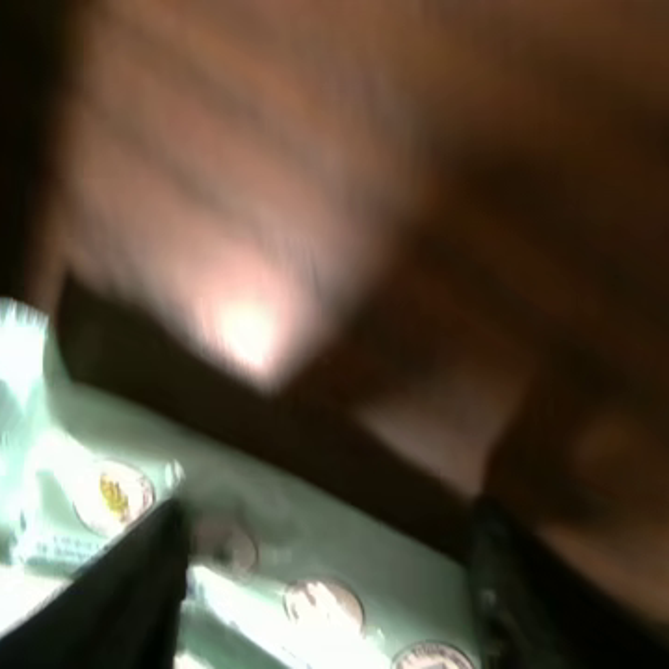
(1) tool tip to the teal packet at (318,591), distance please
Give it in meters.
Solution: 0.008 m
